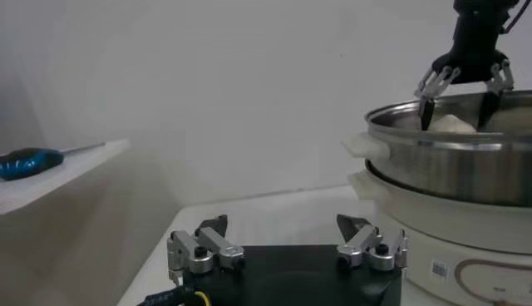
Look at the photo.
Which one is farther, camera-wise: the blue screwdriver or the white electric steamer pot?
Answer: The blue screwdriver lies farther out.
